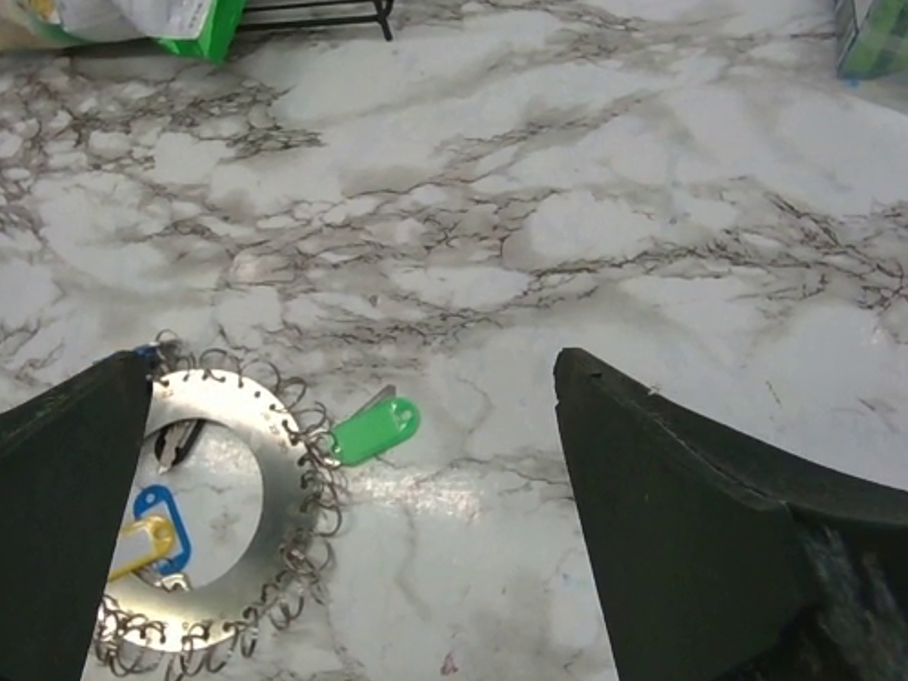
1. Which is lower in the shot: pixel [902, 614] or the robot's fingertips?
Pixel [902, 614].
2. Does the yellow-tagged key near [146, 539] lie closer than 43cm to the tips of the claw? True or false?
True.
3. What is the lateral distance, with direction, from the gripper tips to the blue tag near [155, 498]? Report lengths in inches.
4.4 to the left
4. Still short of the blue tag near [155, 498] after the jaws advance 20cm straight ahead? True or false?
False.
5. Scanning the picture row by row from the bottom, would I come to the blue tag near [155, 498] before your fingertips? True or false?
True.
